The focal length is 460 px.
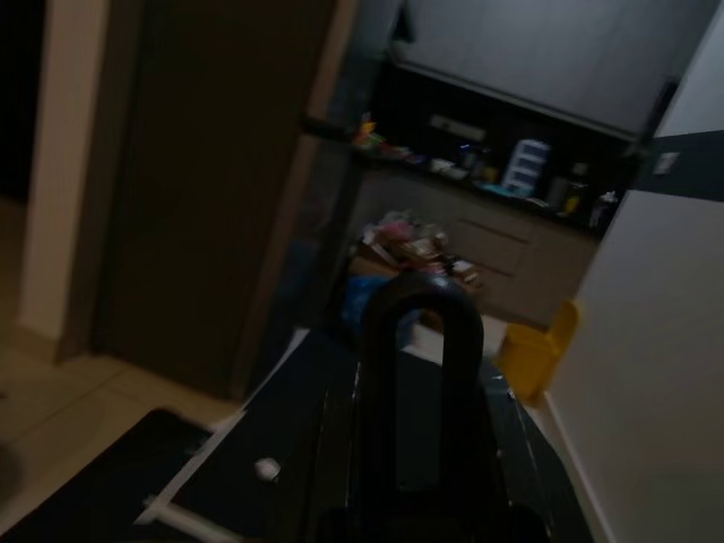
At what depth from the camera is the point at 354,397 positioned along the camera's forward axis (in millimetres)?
84

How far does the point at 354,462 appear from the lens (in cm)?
7.3

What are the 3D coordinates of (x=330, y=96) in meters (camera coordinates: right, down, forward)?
(-0.084, -0.420, 1.137)

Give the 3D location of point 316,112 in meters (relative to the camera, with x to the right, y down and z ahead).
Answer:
(-0.120, -0.381, 1.137)

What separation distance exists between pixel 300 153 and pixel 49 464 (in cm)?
90.8

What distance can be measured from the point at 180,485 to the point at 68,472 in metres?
0.24

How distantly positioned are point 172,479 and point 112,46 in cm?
104.3

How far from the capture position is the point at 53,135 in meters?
1.14

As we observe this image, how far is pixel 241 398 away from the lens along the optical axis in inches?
53.71

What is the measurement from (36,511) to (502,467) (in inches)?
45.69

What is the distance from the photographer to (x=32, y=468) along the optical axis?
0.98 meters

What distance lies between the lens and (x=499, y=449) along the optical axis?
7.4 cm

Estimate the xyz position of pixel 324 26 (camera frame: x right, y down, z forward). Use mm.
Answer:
(-97, -572, 1095)

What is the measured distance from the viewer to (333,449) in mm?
74

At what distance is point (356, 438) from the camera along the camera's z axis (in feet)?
0.26

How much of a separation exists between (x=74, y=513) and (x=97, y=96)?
936mm

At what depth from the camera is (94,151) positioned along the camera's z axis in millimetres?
1168
